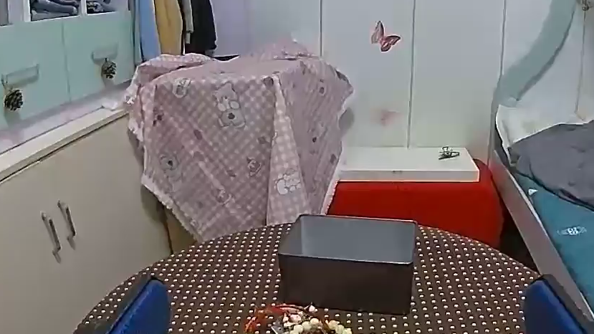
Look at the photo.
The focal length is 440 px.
[INFO] the dark box at (337, 262) - width: 14.0 cm
[INFO] the dark box at (337, 262) depth value: 44.2 cm
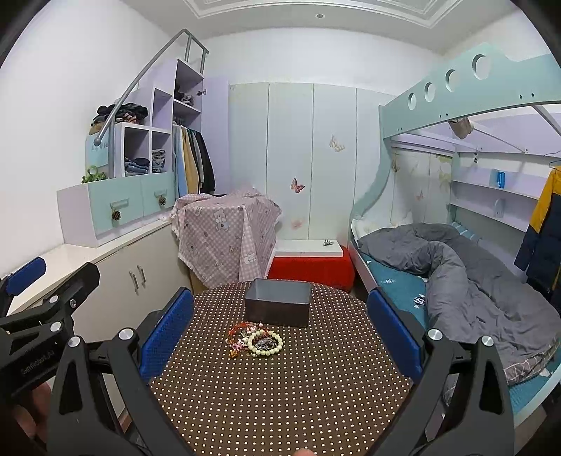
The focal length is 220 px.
[INFO] the dark grey box at (281, 303) - width: 13.8 cm
[INFO] the dark grey box at (281, 303) depth value: 43.5 cm
